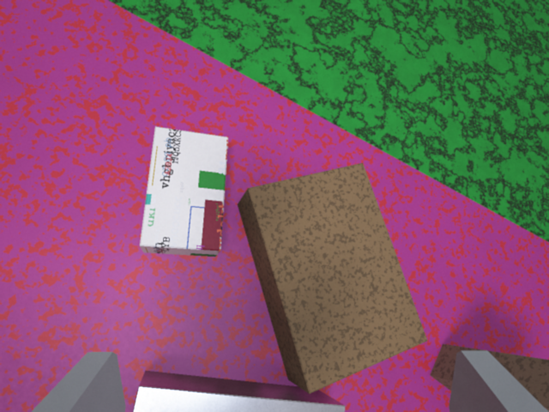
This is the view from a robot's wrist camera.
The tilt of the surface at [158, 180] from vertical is 90 degrees.
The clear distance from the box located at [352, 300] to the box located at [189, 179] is 13 mm.
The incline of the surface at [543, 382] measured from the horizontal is 90 degrees.
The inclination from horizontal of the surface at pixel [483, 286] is 0 degrees.
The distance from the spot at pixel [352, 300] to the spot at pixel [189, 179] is 130 mm.
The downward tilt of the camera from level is 68 degrees.
